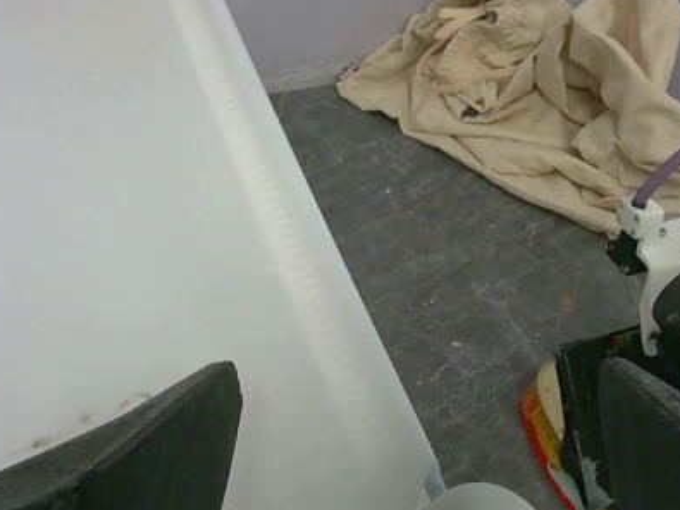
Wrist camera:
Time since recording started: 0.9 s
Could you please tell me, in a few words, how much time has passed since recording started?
0.9 seconds
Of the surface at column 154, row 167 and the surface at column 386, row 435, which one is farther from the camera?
The surface at column 154, row 167.
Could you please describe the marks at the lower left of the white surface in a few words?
Small brownish smudges
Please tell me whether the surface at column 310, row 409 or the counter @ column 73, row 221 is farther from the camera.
The counter @ column 73, row 221.
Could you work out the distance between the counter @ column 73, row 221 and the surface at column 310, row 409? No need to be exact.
9 cm.
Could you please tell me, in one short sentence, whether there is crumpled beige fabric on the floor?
Yes, there is crumpled beige fabric on the floor.
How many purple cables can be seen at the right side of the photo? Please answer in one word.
One
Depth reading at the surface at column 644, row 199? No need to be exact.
35 cm.
